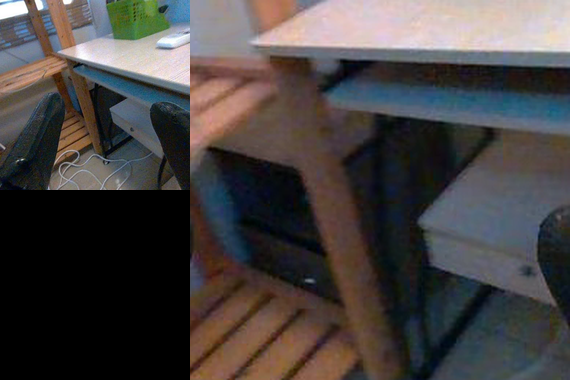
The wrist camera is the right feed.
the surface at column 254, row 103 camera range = 70.7 cm
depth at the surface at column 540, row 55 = 45.6 cm
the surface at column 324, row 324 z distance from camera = 104.8 cm
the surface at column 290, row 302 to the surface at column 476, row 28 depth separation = 57.8 cm
